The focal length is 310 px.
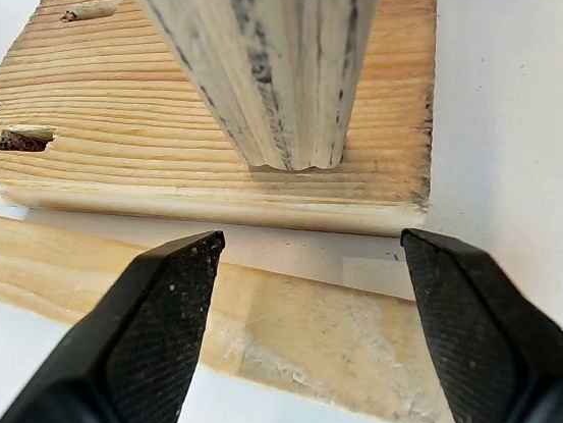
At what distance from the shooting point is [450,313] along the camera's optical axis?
66 millimetres

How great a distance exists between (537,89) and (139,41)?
7.57 inches

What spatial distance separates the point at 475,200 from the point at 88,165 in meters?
0.16

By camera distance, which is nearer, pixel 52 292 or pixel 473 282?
pixel 473 282

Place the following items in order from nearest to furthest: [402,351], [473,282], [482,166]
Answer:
[473,282] → [402,351] → [482,166]

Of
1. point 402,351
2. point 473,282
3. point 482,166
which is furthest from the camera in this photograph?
point 482,166

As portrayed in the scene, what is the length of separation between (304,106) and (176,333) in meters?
0.06

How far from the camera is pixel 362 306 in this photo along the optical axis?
0.10 metres

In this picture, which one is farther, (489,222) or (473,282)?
(489,222)

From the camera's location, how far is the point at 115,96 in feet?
0.48

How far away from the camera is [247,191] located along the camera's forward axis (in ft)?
0.36

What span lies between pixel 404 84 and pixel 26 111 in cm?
17.2

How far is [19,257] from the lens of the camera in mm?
145

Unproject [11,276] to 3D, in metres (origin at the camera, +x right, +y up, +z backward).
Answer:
(-0.118, -0.029, -0.142)

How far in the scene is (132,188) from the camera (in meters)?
0.12

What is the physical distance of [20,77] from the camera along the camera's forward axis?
169mm

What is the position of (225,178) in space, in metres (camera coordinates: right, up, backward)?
(-0.020, 0.012, -0.114)

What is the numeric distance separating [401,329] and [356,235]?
0.04m

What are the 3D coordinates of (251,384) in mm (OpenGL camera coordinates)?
(-12, -69, -122)

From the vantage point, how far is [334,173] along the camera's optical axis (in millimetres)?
103

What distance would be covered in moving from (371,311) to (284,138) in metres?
0.06

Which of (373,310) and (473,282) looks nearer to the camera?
(473,282)

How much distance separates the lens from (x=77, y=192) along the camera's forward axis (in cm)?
13.4
